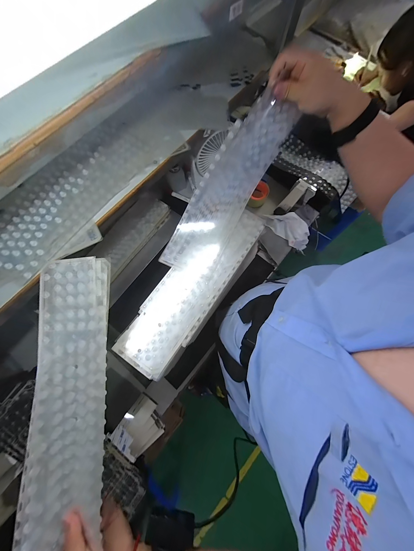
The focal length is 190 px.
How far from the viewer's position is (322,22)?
1145 mm

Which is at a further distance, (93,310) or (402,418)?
(93,310)

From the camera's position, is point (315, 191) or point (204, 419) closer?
point (315, 191)

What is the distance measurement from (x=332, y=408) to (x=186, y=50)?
20.22 inches

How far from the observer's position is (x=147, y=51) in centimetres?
26.5

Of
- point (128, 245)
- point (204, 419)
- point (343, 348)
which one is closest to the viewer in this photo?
point (343, 348)

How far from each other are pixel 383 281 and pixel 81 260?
40.5cm

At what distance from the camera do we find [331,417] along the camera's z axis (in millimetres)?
161

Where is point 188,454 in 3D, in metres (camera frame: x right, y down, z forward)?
(-0.103, 0.981, 1.021)

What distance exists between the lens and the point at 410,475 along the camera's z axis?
110mm

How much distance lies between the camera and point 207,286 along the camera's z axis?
0.403 meters

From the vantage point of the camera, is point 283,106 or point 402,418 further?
point 283,106

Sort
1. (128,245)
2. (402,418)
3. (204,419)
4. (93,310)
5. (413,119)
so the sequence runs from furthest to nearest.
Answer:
1. (204,419)
2. (413,119)
3. (128,245)
4. (93,310)
5. (402,418)

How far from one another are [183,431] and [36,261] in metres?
1.213

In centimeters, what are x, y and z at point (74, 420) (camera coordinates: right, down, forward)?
(-20.4, 22.5, 28.8)

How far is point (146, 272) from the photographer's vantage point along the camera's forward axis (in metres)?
0.645

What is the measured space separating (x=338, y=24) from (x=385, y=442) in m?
2.212

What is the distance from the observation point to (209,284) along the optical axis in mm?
405

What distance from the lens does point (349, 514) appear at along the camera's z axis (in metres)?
0.130

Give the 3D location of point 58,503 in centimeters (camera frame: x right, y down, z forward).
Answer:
(-21.5, 33.1, 27.0)

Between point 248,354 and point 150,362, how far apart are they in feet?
0.606

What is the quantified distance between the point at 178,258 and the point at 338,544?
396mm

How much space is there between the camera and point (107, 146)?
42.7 cm
